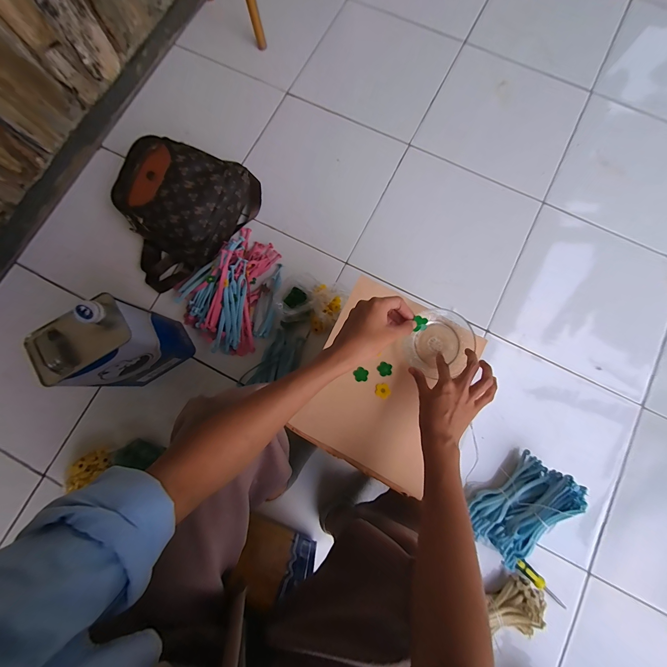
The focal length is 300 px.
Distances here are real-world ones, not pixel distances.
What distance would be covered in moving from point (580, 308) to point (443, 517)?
841mm

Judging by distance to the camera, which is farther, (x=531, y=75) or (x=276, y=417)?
(x=531, y=75)

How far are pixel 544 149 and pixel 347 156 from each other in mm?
629

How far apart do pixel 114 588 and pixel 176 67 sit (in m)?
1.224

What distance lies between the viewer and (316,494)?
66.3 cm

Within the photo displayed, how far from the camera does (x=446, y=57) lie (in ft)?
2.883

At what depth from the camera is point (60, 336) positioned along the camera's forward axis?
517 mm

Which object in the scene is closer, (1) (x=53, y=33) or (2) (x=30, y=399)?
(1) (x=53, y=33)

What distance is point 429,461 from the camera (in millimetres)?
369

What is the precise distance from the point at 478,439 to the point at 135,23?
137.4cm

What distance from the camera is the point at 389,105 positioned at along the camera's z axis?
0.951 meters

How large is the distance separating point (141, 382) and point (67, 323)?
0.716 feet

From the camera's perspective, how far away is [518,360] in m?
0.729

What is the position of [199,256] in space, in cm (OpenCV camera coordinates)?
(-32.1, -18.4, 71.0)

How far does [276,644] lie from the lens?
1.129 feet

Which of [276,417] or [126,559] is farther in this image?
[276,417]

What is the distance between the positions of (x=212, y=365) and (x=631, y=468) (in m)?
1.511

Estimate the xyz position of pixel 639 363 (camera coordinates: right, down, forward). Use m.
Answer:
(0.736, 0.071, 0.712)

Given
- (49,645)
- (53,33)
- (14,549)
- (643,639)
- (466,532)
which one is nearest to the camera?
(49,645)

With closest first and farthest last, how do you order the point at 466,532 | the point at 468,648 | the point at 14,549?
1. the point at 14,549
2. the point at 468,648
3. the point at 466,532

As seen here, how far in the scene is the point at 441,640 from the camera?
0.816 feet

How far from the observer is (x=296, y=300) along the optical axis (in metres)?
0.746

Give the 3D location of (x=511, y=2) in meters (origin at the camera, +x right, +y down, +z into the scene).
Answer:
(0.541, -1.005, 0.901)
